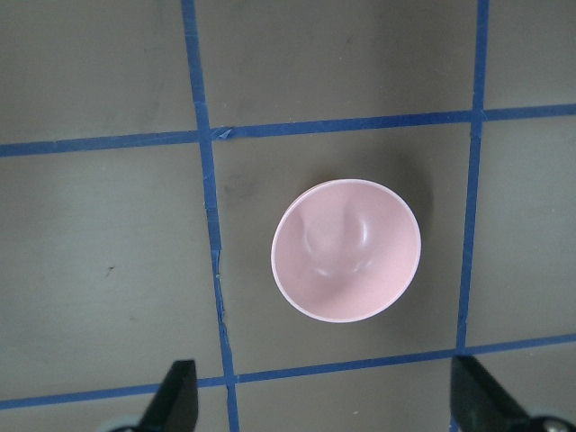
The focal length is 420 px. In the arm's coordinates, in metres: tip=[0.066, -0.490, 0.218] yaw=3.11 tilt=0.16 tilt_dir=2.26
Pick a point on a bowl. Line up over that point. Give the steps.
Bowl: at (346, 245)
Where the gripper would land: (282, 240)
Error right in the image ≈ 0.061 m
Error up in the image ≈ -0.017 m
Image right, in the arm's axes = (cos(yaw), sin(yaw)) = (cos(3.11), sin(3.11)) = (-1.000, 0.032)
Image up, in the arm's axes = (-sin(yaw), cos(yaw)) = (-0.032, -1.000)
Move = error right × image right + error up × image up = 0.061 × (-1.000, 0.032) + (-0.017) × (-0.032, -1.000) = (-0.060, 0.019) m
New position = tip + move = (0.066, -0.490) + (-0.060, 0.019) = (0.006, -0.471) m
Distance to move = √((-0.060)² + 0.019²) = 0.063 m
Lined up before the move (within 0.02 m)? 0.063 ≥ 0.02, so no
